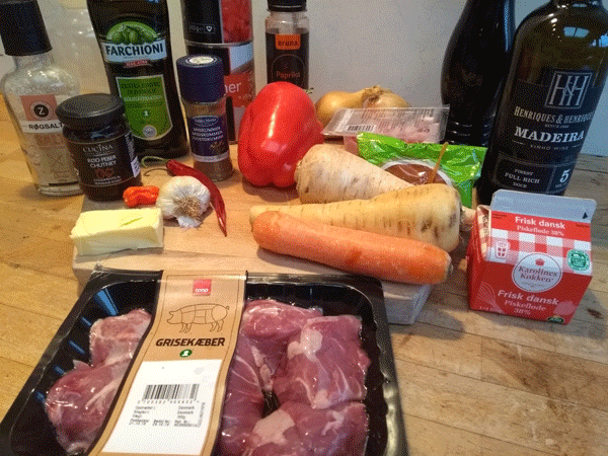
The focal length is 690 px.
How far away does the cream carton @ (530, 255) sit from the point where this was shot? 49.1 cm
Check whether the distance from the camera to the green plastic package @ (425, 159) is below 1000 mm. yes
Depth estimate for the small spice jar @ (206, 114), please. 62.8 cm
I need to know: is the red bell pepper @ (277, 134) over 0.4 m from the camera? yes
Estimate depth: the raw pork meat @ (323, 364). 46.4 cm
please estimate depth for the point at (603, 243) 59.4 cm
